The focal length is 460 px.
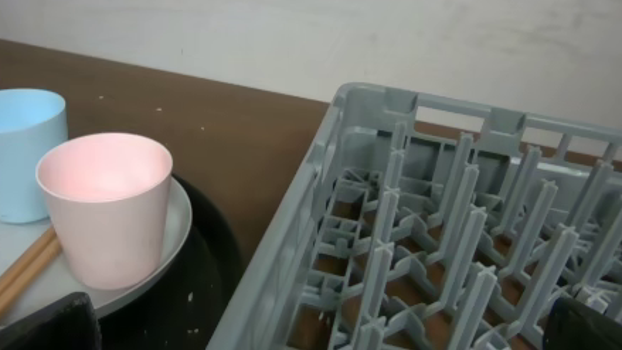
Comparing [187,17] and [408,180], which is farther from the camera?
[187,17]

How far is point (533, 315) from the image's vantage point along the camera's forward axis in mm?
304

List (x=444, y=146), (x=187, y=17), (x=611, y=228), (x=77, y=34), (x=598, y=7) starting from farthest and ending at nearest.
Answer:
(x=77, y=34) → (x=187, y=17) → (x=598, y=7) → (x=444, y=146) → (x=611, y=228)

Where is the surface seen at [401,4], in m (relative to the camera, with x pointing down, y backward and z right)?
(-0.208, -0.549, 0.111)

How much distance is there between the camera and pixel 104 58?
688 mm

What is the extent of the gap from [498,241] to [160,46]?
518mm

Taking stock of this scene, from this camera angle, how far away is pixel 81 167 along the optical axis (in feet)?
0.999

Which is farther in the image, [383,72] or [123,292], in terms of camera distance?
[383,72]

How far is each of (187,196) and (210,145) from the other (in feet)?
0.465

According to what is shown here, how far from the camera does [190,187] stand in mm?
396

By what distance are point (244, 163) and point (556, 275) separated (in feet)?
0.988

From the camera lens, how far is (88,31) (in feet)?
2.207

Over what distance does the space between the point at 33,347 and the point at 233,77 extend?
60.3 centimetres

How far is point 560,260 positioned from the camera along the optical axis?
0.283m

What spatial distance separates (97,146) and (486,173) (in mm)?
335

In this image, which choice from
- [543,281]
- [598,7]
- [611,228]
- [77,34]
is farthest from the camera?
[77,34]

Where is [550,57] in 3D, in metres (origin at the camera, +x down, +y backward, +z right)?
(-0.141, -0.537, 0.286)

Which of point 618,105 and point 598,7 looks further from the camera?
point 618,105

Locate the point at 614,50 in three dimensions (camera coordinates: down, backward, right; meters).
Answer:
(-0.144, -0.517, 0.350)

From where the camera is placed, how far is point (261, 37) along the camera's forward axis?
2.009ft

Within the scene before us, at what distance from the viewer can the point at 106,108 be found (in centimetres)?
55.2

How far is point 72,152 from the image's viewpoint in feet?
0.976

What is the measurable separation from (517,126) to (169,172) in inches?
11.78
